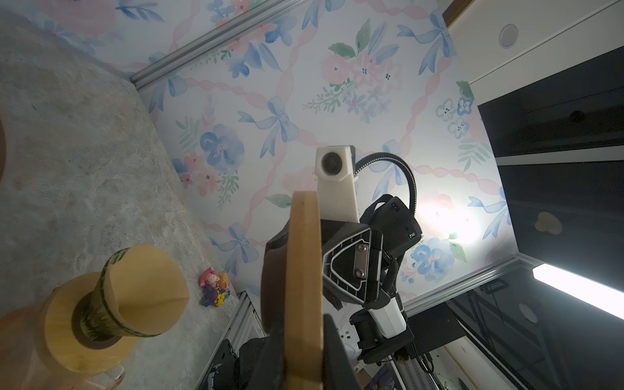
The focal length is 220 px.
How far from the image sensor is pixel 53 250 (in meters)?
0.308

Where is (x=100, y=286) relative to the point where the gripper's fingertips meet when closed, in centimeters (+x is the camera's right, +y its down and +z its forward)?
(-18.6, 2.2, 10.4)

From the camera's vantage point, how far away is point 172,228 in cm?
56.1

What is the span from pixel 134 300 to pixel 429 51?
909 millimetres

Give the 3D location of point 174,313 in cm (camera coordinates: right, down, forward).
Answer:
(-15.2, 12.3, 25.1)

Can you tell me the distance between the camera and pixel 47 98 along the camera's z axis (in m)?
0.391

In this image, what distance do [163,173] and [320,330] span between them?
0.688 metres

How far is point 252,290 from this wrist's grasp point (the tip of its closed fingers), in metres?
0.760

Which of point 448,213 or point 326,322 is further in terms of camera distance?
point 448,213

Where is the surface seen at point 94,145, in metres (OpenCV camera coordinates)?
(-0.431, -0.104, 0.443)

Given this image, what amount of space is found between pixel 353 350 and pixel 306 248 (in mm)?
505

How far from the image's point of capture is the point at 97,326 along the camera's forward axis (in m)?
0.220

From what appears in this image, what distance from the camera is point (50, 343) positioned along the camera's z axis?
0.195m

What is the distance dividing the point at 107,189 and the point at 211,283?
0.997ft

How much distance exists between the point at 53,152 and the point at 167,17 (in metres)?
0.425

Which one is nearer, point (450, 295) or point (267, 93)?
point (267, 93)

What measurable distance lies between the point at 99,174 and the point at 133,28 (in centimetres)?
37.9

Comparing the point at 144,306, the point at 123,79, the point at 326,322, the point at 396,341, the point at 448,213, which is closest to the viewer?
the point at 326,322

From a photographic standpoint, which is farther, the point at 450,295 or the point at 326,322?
the point at 450,295

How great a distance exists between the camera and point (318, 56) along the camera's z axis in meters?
0.698

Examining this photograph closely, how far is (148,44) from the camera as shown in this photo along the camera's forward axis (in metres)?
0.607

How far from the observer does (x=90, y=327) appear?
22.5cm

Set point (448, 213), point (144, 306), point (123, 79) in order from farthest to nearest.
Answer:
point (448, 213) → point (123, 79) → point (144, 306)

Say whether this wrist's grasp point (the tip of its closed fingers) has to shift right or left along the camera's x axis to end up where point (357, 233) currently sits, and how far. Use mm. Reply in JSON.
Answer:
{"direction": "right", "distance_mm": 44}

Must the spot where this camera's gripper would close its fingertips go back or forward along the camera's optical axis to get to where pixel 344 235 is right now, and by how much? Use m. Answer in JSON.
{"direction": "forward", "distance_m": 0.088}

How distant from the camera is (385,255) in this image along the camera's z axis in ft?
0.925

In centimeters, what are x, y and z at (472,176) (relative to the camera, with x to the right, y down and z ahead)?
(54.3, -6.9, 71.6)
